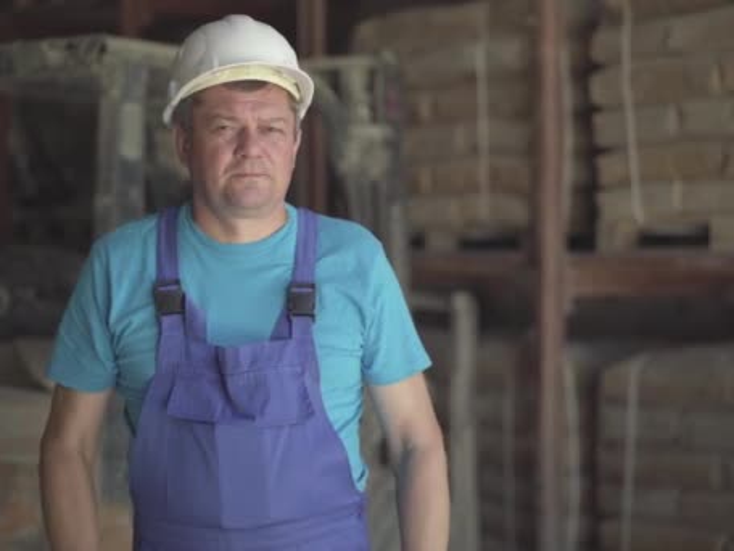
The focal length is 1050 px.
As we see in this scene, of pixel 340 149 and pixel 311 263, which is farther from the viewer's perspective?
pixel 340 149

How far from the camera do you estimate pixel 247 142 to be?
2238 mm

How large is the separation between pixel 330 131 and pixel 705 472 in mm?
2272

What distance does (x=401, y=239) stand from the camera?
16.7ft

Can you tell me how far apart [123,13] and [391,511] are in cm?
395

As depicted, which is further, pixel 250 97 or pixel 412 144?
pixel 412 144

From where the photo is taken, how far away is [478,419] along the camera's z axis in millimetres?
5476

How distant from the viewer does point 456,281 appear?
7.13 metres

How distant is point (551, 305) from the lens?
5.06 meters

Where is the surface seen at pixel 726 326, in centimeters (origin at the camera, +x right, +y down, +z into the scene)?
(203, 29, 597)

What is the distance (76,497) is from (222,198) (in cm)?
73

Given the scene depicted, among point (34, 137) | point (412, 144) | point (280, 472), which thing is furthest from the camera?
point (34, 137)

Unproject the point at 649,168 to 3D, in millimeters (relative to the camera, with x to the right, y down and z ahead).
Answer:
(1276, -484, 4774)

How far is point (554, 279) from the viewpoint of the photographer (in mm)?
5064

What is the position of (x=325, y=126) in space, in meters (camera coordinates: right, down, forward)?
(-0.19, -0.69, 4.86)

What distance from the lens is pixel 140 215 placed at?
3.64 m

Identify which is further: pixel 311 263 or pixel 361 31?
pixel 361 31

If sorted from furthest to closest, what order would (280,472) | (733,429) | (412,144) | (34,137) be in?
(34,137), (412,144), (733,429), (280,472)

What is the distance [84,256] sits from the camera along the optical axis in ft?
15.1

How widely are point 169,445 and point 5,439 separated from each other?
4.48 feet

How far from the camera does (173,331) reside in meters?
2.17

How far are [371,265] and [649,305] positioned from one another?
4307 mm

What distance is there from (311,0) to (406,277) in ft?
6.21
